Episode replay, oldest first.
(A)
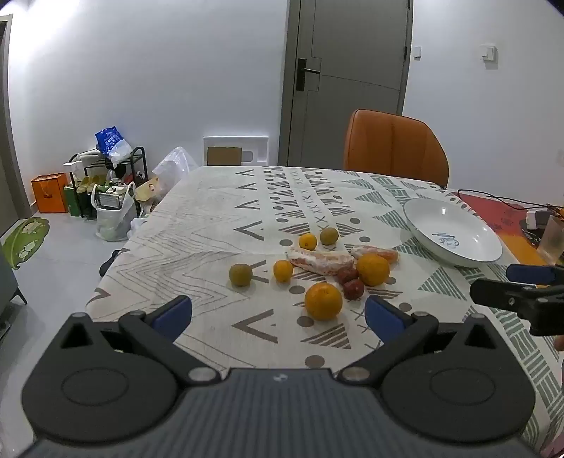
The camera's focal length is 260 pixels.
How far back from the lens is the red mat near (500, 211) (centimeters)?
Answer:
Approximately 58 cm.
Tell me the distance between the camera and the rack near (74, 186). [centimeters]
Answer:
Approximately 155 cm.
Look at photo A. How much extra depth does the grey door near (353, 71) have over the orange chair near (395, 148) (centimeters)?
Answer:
Approximately 59 cm.
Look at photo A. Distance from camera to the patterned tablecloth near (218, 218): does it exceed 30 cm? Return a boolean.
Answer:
True
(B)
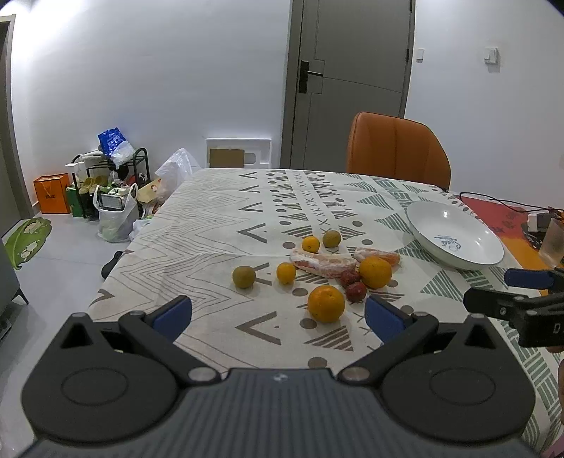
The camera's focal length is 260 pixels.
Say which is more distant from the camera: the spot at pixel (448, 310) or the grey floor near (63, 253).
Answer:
The grey floor near (63, 253).
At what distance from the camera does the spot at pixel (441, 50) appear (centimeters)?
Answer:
Approximately 105 cm.
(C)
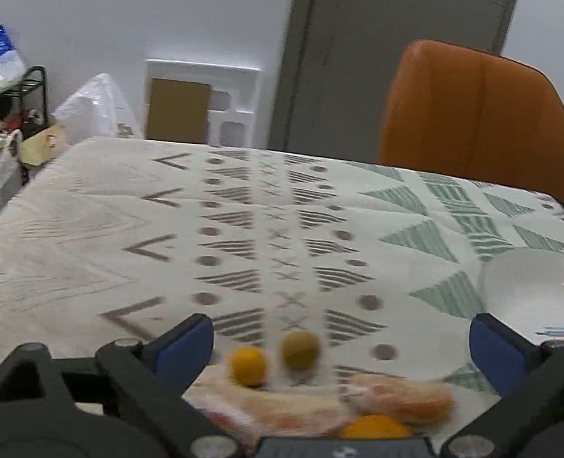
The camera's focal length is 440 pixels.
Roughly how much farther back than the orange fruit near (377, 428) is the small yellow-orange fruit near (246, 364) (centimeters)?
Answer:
Approximately 5 cm.
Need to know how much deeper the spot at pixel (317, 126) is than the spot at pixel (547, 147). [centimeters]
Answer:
Approximately 97 cm.
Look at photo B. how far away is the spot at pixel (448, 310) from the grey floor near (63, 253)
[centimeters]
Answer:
Approximately 200 cm.
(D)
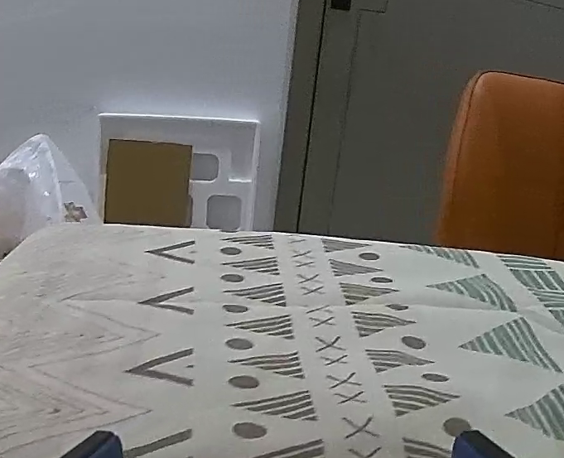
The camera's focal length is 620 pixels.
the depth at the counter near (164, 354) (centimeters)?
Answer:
Approximately 39 cm.
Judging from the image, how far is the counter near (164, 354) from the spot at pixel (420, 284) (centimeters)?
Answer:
Approximately 23 cm.
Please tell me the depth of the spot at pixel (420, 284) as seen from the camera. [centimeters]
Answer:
Approximately 51 cm.
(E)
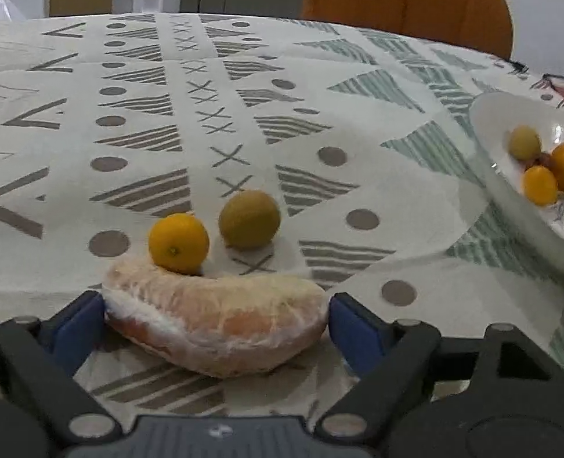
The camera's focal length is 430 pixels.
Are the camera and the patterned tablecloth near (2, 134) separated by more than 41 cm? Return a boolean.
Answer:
False
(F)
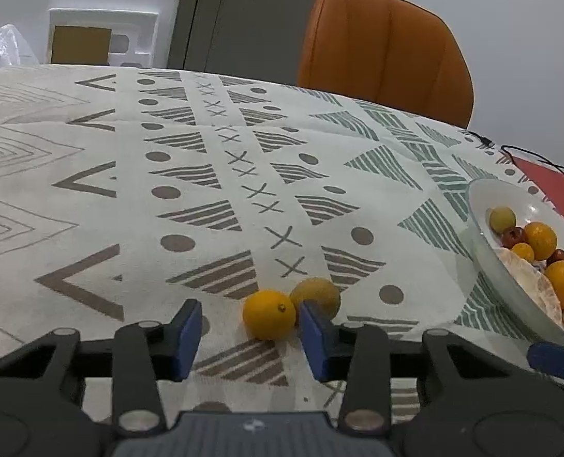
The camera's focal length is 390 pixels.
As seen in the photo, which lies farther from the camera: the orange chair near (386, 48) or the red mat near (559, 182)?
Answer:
The orange chair.
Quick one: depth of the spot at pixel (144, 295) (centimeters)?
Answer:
Approximately 17 cm.
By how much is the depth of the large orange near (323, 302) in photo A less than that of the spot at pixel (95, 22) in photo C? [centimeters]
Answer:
124 cm.
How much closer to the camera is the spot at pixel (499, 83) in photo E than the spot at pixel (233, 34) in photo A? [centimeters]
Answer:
89 cm.
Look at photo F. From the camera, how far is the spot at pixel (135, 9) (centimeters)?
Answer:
Approximately 126 cm.
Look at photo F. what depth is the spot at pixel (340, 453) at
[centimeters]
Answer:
Approximately 5 cm.
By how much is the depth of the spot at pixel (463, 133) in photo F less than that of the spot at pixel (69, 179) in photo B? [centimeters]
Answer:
110 cm.
